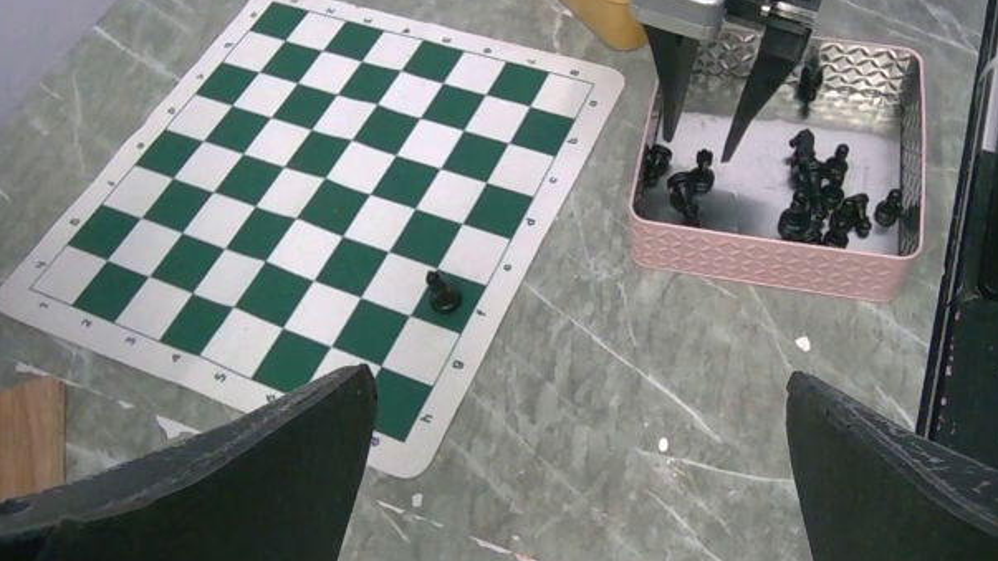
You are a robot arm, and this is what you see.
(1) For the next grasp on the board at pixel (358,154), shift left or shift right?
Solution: left
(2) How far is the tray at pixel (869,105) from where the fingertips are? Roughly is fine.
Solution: 45 centimeters
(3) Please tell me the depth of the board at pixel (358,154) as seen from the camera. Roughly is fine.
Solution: 52 centimeters
